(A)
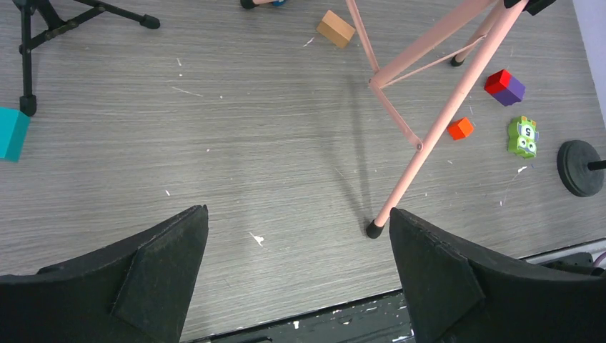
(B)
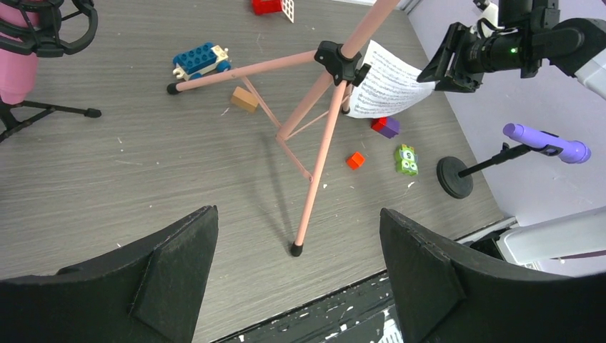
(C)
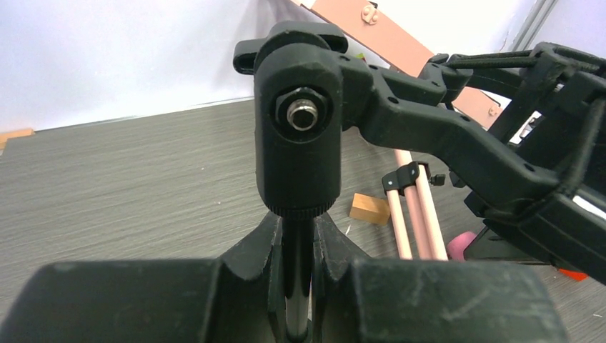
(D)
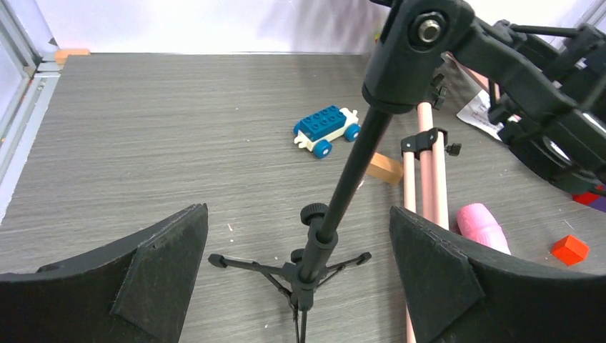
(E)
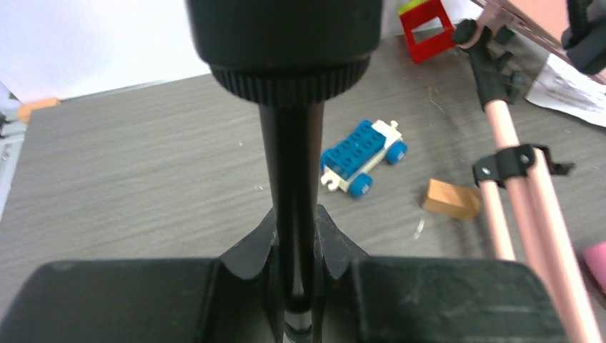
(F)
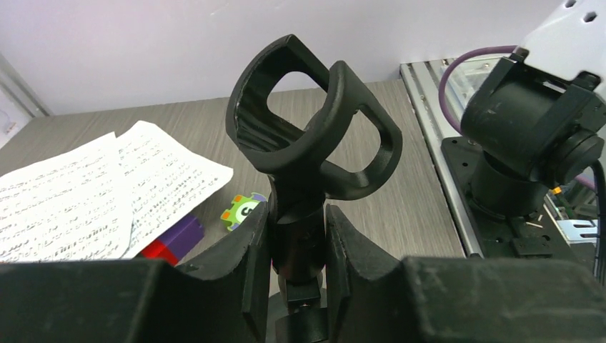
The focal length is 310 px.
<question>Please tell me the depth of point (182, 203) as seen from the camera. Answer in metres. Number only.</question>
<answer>0.339</answer>
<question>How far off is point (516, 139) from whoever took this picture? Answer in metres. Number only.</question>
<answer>0.221</answer>
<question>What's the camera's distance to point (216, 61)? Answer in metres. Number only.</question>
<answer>0.539</answer>
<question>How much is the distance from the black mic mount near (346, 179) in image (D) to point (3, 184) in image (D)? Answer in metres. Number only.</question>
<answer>0.437</answer>
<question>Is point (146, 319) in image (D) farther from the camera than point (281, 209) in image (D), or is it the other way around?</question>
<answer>point (281, 209) in image (D)</answer>
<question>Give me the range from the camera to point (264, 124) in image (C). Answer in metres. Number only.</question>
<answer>0.073</answer>
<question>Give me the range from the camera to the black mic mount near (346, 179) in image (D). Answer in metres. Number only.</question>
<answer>0.155</answer>
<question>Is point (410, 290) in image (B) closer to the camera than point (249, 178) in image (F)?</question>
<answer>Yes.</answer>
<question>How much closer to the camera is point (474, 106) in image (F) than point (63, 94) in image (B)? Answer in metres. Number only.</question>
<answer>0.237</answer>
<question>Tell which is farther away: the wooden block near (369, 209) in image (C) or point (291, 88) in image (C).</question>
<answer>wooden block near (369, 209) in image (C)</answer>
